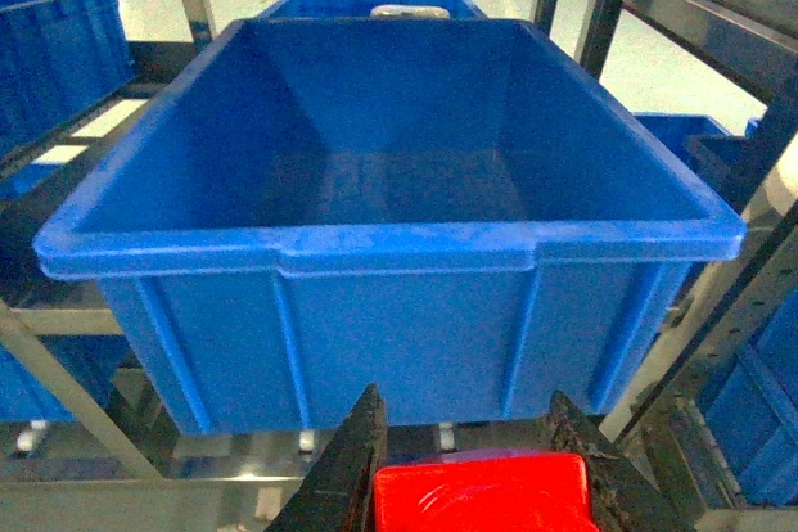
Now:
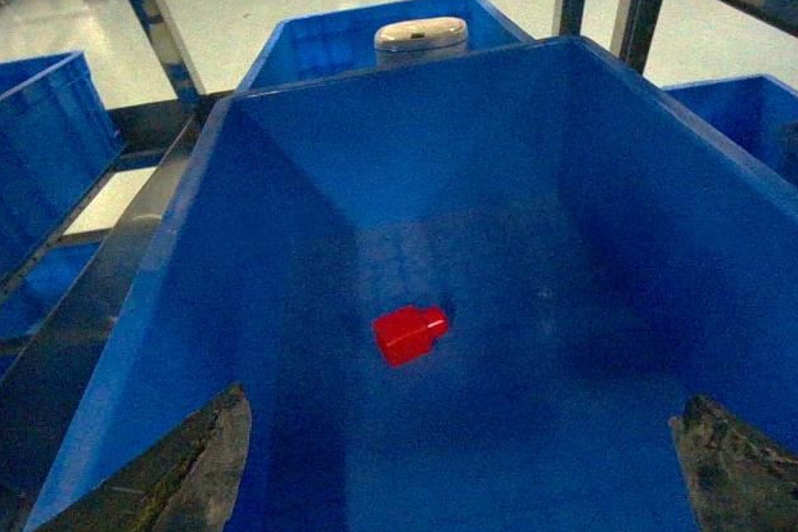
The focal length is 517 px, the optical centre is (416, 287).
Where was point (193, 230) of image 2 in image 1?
[203, 83]
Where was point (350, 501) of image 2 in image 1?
hidden
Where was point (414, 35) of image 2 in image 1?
[404, 13]
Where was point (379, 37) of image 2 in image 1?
[375, 12]
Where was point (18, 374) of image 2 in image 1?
[38, 193]
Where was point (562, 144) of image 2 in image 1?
[504, 107]
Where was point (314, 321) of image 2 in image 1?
[281, 205]
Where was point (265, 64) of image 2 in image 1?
[274, 13]
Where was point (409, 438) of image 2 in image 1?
hidden
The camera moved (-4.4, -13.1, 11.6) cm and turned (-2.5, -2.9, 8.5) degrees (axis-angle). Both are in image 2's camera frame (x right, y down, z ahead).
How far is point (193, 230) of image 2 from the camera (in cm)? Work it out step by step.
In image 1: (203, 83)
Lens distortion: small
With the camera's turn undone = (203, 83) rotated by (2.5, 2.9, -8.5) degrees = (201, 93)
Parallax in y = 93 − 230 = -137 px
Pixels from centre = 93 − 287 = -194 px
Depth = (focal length × move down − pixels from centre × move ahead) / parallax = (517 × (-13.1) − (-194) × 11.6) / (-137) = (-6772.7 − (-2250.4)) / (-137) = -4522.3 / (-137) = 33.0 cm
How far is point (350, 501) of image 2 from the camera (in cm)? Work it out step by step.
In image 1: hidden, so can't triangulate
Estimated depth ≈ 34.7 cm
